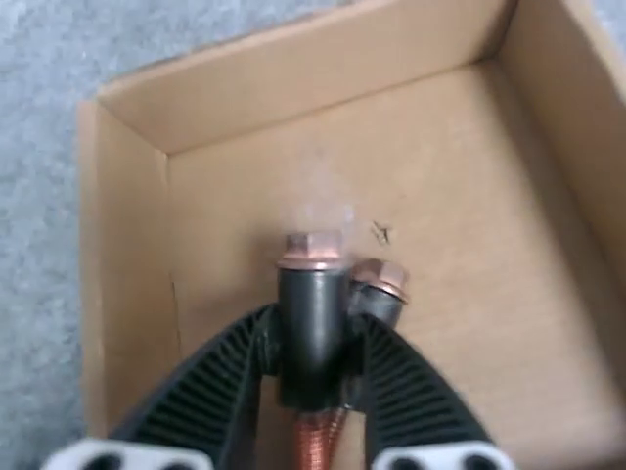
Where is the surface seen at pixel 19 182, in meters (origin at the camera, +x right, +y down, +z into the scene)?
(-0.135, -0.024, 0.196)

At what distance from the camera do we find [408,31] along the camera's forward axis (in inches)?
5.83

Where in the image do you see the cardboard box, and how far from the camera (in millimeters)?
[128, 246], 144 millimeters

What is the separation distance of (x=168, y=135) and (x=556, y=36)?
0.449ft

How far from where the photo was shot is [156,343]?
143 mm

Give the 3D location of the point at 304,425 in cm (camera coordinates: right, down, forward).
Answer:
(-0.5, 5.0, 11.8)

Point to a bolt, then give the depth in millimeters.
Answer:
(311,250), 114 millimeters

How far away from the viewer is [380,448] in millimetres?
79

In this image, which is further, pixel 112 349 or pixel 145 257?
pixel 145 257

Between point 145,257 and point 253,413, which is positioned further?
point 145,257

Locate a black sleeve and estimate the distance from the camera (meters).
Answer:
(311, 313), 0.111 meters

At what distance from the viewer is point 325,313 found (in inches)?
4.40

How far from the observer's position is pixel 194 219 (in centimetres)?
17.1

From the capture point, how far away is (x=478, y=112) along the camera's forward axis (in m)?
0.16

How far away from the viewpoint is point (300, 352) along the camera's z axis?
11.2 cm

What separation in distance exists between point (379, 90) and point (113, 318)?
12.4 centimetres

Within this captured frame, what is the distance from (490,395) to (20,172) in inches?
8.32

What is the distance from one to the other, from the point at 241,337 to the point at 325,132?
96mm

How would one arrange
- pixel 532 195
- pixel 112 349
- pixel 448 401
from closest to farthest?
pixel 448 401 → pixel 112 349 → pixel 532 195

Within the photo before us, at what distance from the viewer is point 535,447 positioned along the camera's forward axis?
0.13 metres
